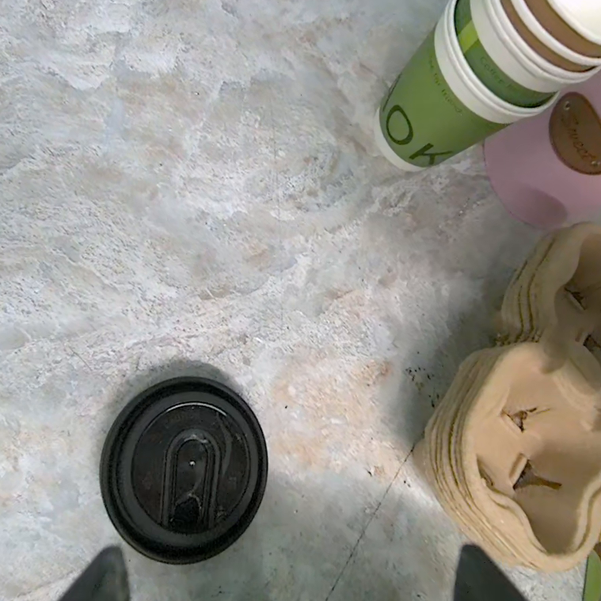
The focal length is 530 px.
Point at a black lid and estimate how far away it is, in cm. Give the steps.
Location: (184, 452)
Edge pixels: (101, 470), (266, 470)
Span in the image = 266 - 101 = 165 px
Physical span ≈ 8.5 cm
Distance from the camera = focal length · physical span / span in the image = 530 · 8.5 / 165 = 27.3 cm
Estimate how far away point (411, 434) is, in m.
0.362
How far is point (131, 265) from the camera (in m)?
0.321
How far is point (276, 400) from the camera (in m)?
0.334
